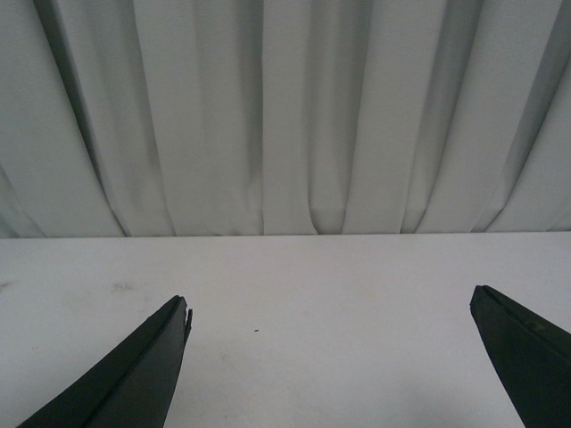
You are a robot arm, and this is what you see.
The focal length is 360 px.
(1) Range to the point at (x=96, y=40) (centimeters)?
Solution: Around 41.1 centimetres
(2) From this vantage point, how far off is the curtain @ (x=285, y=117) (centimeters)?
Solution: Around 45.7 centimetres
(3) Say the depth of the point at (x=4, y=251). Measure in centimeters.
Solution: Around 56.5 centimetres
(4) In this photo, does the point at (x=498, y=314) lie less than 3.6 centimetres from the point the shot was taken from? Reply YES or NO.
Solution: NO
